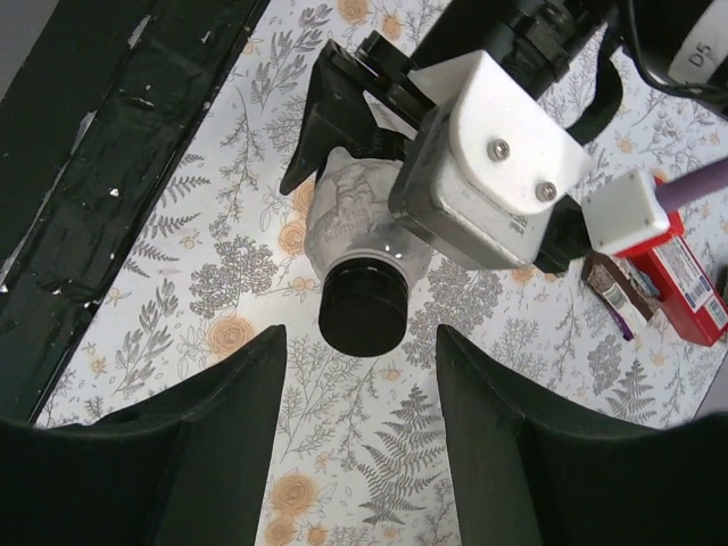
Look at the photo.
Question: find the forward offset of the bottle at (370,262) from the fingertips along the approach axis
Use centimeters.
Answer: 1.7 centimeters more.

